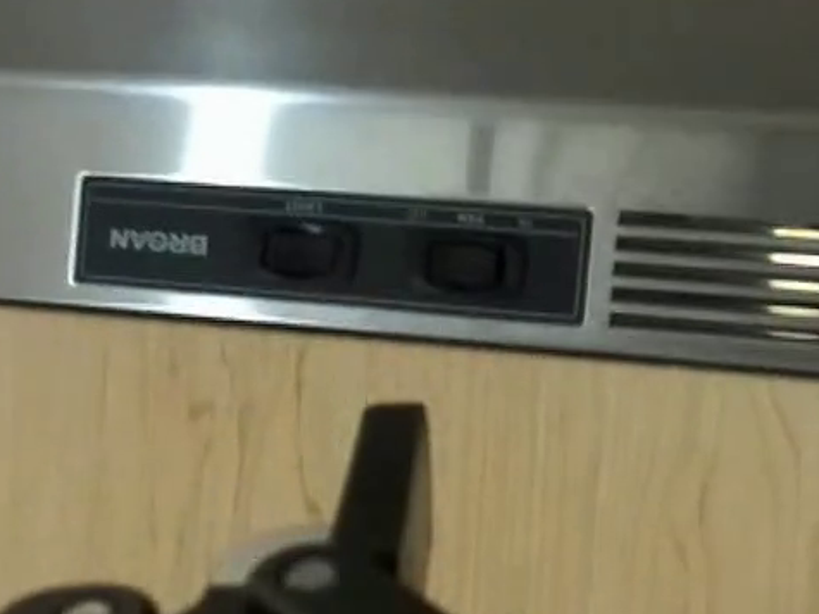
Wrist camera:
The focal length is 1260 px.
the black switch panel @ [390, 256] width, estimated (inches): 1.1
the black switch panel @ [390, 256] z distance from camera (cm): 33.4
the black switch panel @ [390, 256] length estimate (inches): 5.6
